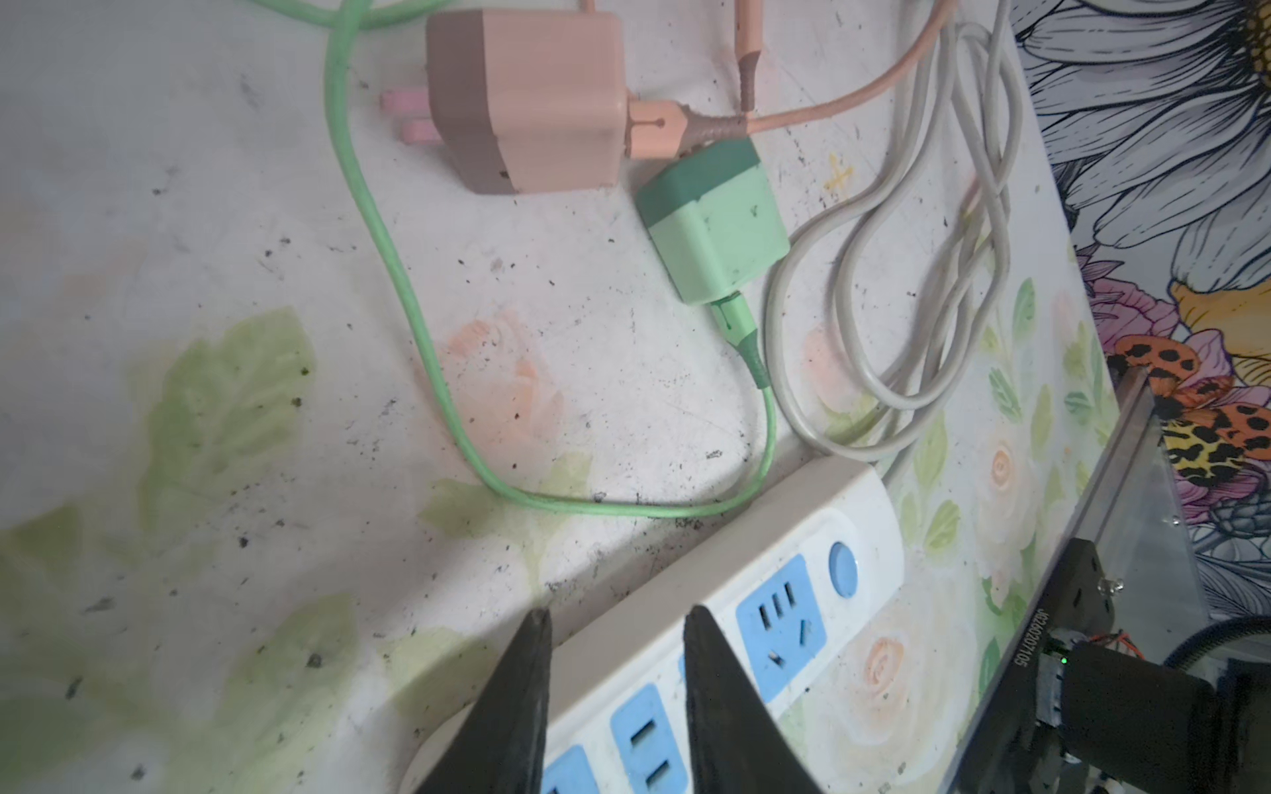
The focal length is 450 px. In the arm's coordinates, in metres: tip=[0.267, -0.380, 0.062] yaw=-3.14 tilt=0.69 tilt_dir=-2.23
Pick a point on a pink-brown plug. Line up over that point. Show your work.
Pink-brown plug: at (537, 104)
Going straight down, the gripper lands at: (545, 561)
Error right in the image ≈ -0.017 m
Error up in the image ≈ 0.112 m
Image right, in the arm's axes = (cos(yaw), sin(yaw)) = (cos(-3.14), sin(-3.14)) = (-1.000, -0.002)
Image up, in the arm's axes = (-sin(yaw), cos(yaw)) = (0.002, -1.000)
Move = error right × image right + error up × image up = -0.017 × (-1.000, -0.002) + 0.112 × (0.002, -1.000) = (0.017, -0.112) m
Goal = tip + move = (0.267, -0.380) + (0.017, -0.112) = (0.284, -0.492) m
Length of the move = √(0.017² + (-0.112)²) = 0.113 m
Already lined up (within 0.02 m)? 0.113 ≥ 0.02, so no
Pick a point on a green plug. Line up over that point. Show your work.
Green plug: at (715, 227)
Going straight down, the gripper lands at: (545, 561)
Error right in the image ≈ 0.052 m
Error up in the image ≈ 0.104 m
Image right, in the arm's axes = (cos(yaw), sin(yaw)) = (cos(-3.14), sin(-3.14)) = (-1.000, -0.002)
Image up, in the arm's axes = (-sin(yaw), cos(yaw)) = (0.002, -1.000)
Move = error right × image right + error up × image up = 0.052 × (-1.000, -0.002) + 0.104 × (0.002, -1.000) = (-0.052, -0.104) m
Goal = tip + move = (0.267, -0.380) + (-0.052, -0.104) = (0.215, -0.484) m
Length of the move = √((-0.052)² + (-0.104)²) = 0.116 m
Already lined up (within 0.02 m)? 0.116 ≥ 0.02, so no
